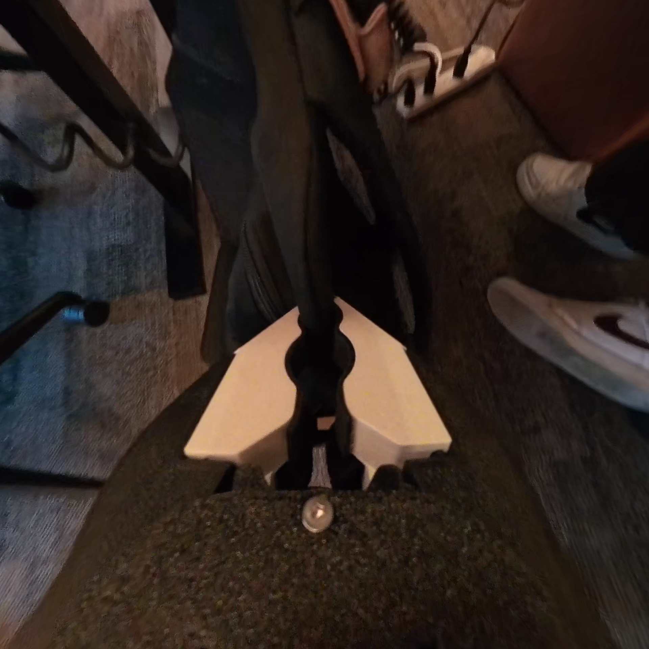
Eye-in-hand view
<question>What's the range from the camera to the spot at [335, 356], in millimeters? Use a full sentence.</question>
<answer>The camera is separated from the spot at [335, 356] by 111 mm.</answer>
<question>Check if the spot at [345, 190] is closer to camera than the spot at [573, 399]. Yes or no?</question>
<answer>yes</answer>
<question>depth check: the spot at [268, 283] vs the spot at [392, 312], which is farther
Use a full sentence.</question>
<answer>Of the spot at [268, 283] and the spot at [392, 312], the one farther from the camera is the spot at [392, 312].</answer>
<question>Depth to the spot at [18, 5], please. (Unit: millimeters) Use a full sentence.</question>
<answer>The distance from the camera to the spot at [18, 5] is 321 mm.</answer>
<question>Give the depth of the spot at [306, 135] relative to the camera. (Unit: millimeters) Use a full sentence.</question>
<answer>The camera sees the spot at [306, 135] at a depth of 100 mm.</answer>
